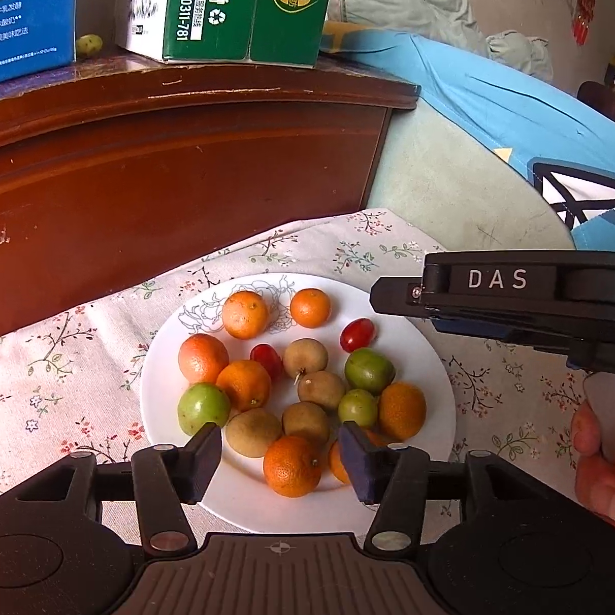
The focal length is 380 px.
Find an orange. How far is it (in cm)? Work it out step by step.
Pixel: (291, 467)
Opposite edges: (264, 459), (322, 473)
Size in pixels = √((322 − 264)² + (473 − 459)²) = 60 px
Actual size ≈ 3.0 cm
Distance from the camera = focal length × actual size / size in pixels = 380 × 3.0 / 60 = 19.0 cm
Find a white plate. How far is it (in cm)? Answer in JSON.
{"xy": [430, 358], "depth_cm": 26.1}
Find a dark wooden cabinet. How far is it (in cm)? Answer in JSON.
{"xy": [139, 181], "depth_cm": 24.3}
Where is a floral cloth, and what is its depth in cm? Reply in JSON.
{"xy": [1, 389], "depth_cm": 20.7}
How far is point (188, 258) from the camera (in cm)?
32.3
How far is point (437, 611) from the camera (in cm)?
4.1
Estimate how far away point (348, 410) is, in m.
0.21
